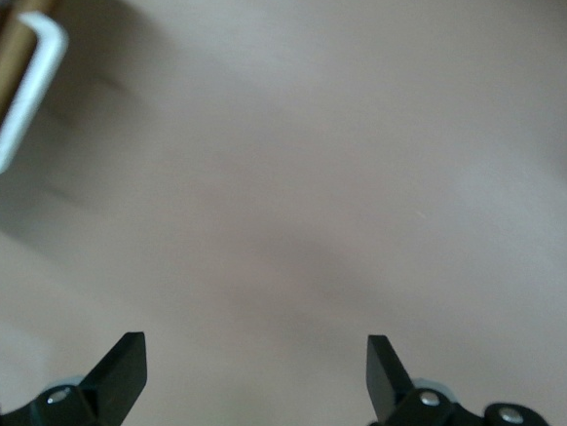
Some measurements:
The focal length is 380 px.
(1) Which one is less deep in the scene, the point at (423,321) or the handle at (19,108)?
Solution: The handle at (19,108).
(2) What depth does the camera see the point at (356,383) at?
Solution: 22 inches.
(3) How far away from the viewer does the point at (144,69) sit?
Solution: 19 inches.
(4) Say the depth of the point at (90,242).
Solution: 21 inches.
(5) In this picture, how far from the camera is the point at (426,124)?
Solution: 19 inches.
(6) How far does the camera sit from the point at (386,78)?
Solution: 19 inches.
